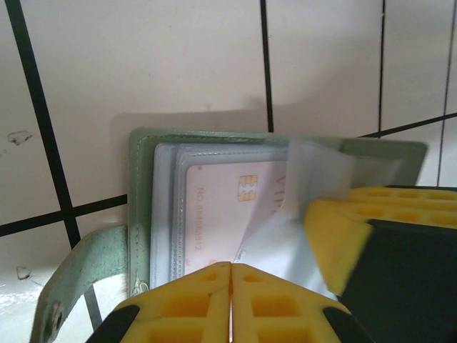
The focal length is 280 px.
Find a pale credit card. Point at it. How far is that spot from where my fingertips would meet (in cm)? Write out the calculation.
Where the fingertips would meet: pixel (231, 276), depth ≈ 9.4 cm
Pale credit card: pixel (232, 198), depth ≈ 12.9 cm
Ahead = object depth − fingertip depth = 12.9 − 9.4 = 3.5 cm
Right of the fingertips ≈ 0.1 cm
Down from the fingertips ≈ -2.3 cm
Total distance = √(ahead² + right² + down²) = √(3.5² + 0.1² + (-2.3)²) = 4.2 cm
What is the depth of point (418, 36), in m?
0.21
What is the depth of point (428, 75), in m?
0.22
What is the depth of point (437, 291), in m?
0.09
